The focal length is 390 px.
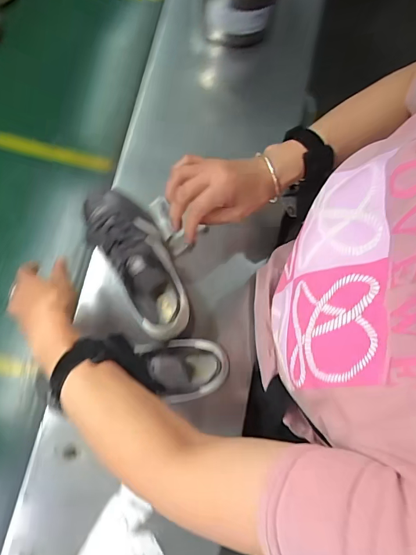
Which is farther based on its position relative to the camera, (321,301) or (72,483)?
(72,483)

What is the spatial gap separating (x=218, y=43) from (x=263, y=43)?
84 millimetres

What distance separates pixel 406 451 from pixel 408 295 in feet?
0.320

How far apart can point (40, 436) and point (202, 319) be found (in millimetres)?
272

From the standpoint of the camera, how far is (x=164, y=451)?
292 millimetres

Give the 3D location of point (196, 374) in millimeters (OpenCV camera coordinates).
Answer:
(-15, 130, 529)

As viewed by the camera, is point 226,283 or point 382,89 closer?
point 382,89

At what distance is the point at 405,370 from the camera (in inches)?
9.21

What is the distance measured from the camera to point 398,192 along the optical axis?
28.9 centimetres

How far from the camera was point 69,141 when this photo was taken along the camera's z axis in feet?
3.121

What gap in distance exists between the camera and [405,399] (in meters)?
0.223

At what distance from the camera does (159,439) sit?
299 millimetres

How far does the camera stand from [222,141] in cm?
72.6

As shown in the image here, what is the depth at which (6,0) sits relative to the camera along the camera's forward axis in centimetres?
78.9

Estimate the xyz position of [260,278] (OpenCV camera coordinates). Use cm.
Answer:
(7.2, 0.2, 53.9)

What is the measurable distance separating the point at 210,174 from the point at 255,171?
2.09 inches

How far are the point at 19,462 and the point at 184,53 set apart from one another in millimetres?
779

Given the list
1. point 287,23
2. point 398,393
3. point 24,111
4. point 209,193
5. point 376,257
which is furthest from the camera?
point 24,111

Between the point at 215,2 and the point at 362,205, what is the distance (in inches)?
20.16

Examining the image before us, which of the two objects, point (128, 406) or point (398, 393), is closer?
point (398, 393)

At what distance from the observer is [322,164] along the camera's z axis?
0.467 metres

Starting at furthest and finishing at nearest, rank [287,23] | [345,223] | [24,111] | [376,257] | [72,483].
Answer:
1. [24,111]
2. [287,23]
3. [72,483]
4. [345,223]
5. [376,257]

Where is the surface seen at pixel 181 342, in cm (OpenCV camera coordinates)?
(-3.4, 8.4, 50.6)
